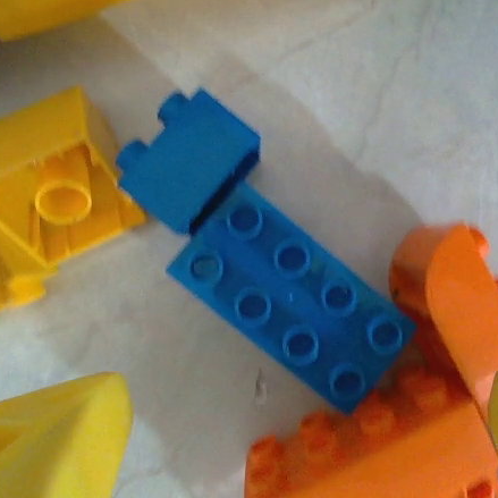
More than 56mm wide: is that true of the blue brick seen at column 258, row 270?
No.
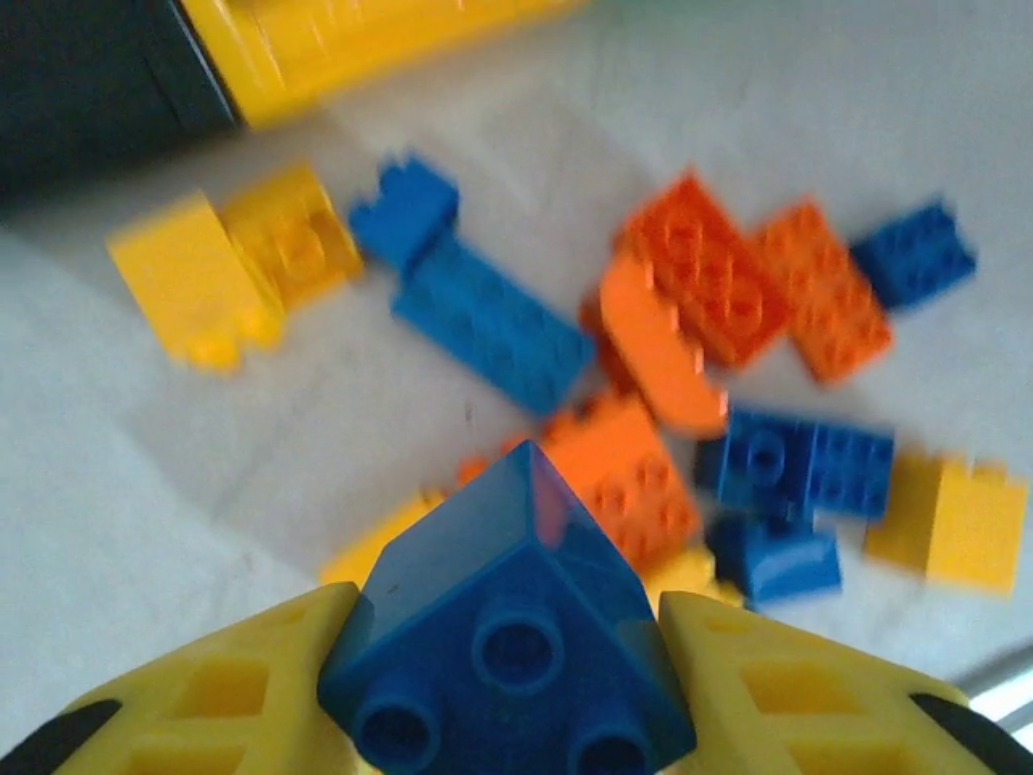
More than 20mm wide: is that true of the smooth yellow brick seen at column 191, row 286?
Yes.
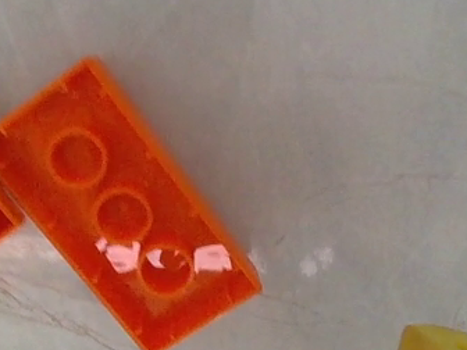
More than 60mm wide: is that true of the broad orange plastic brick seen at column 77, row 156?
No.
